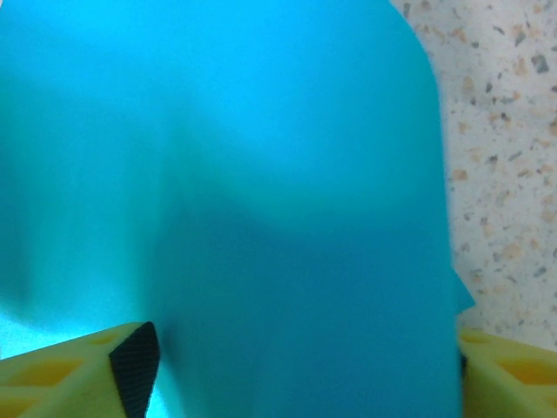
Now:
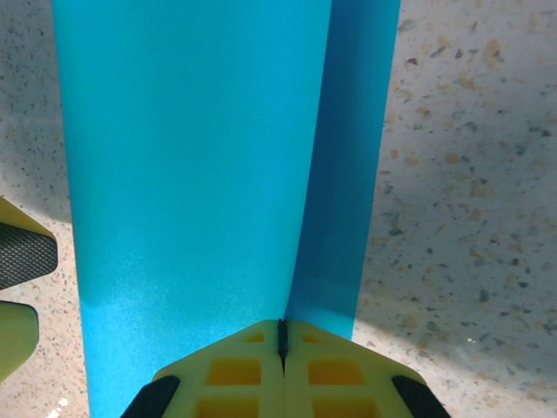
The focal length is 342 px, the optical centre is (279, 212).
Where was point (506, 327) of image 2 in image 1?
out of view
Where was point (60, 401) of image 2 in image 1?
out of view
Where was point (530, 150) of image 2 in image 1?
out of view
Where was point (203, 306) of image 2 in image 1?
out of view
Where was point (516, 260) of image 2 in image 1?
out of view
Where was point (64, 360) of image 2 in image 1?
out of view
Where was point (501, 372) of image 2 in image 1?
out of view
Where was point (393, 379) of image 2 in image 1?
on the gripper
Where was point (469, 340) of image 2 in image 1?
out of view
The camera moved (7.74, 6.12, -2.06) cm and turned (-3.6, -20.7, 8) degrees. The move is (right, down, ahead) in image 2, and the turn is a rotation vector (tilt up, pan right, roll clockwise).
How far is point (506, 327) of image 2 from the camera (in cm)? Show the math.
In image 1: out of view, so can't triangulate
Estimated depth ≈ 8.4 cm
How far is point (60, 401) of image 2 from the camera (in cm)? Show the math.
In image 1: out of view, so can't triangulate
Estimated depth ≈ 20.5 cm
